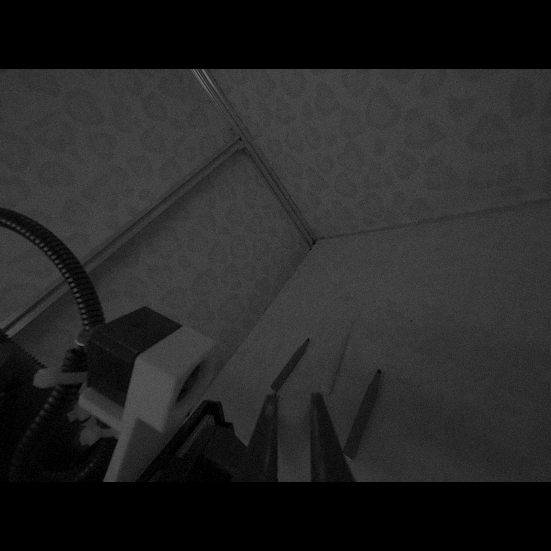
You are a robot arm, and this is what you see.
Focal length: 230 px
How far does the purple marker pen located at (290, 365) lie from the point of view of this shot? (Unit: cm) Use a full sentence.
The purple marker pen located at (290, 365) sits about 46.8 cm away.
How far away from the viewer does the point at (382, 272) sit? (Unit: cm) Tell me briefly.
About 49.2 cm from the camera.
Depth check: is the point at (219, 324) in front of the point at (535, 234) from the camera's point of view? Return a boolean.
False
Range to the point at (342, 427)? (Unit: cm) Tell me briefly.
Looks like 32.9 cm.
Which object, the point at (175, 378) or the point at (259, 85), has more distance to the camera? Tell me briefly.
The point at (259, 85) is further away.
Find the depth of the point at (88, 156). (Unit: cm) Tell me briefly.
Estimated at 56.6 cm.
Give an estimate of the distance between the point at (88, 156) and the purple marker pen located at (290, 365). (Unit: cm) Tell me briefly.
That's roughly 63.5 cm.
